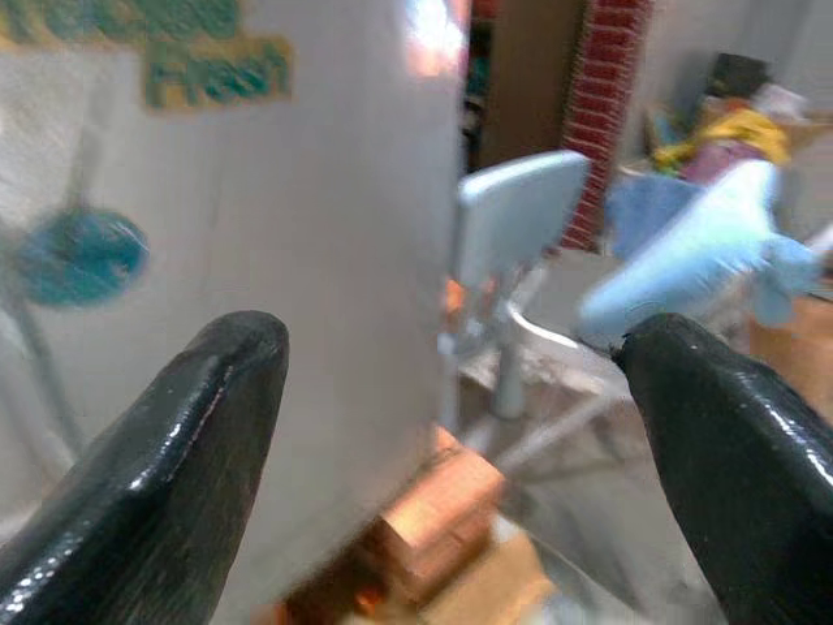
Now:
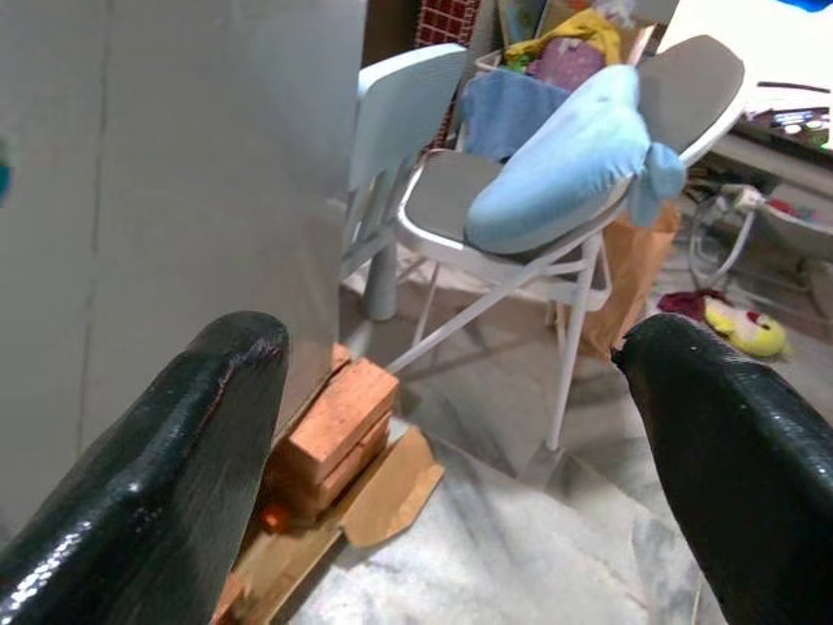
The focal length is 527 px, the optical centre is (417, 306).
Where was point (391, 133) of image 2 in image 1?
[505, 234]
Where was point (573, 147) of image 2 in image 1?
[687, 243]
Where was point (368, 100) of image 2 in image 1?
[477, 205]
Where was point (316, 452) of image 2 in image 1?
[409, 537]
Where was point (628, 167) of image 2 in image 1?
[742, 261]
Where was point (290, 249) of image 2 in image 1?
[385, 332]
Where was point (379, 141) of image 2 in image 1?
[493, 241]
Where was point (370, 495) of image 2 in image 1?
[464, 596]
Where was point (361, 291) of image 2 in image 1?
[492, 388]
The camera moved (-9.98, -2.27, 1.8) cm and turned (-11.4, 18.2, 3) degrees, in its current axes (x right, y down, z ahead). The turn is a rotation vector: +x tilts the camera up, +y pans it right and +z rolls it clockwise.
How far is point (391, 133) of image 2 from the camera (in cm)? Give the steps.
Match in image 1: (505, 234)
Lens distortion: small
Without the rotation = (505, 234) rotated by (11.4, -18.2, -3) degrees = (329, 122)
Disparity in x = 329 - 391 = -62 px
Pixels from centre = 329 - 417 = -88 px
Depth = (focal length * move right - pixels from centre * move ahead) / disparity = (527 * (-9.98) - (-88) * 1.8) / (-62) = (-5259.46 - (-158.4)) / (-62) = -5101.06 / (-62) = 82.3 cm
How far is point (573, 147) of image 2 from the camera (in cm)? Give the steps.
Match in image 1: (687, 243)
Lens distortion: small
Without the rotation = (687, 243) rotated by (11.4, -18.2, -3) degrees = (501, 135)
Disparity in x = 501 - 573 = -72 px
Pixels from centre = 501 - 417 = 84 px
Depth = (focal length * move right - pixels from centre * move ahead) / disparity = (527 * (-9.98) - 84 * 1.8) / (-72) = (-5259.46 - 151.2) / (-72) = -5410.66 / (-72) = 75.1 cm
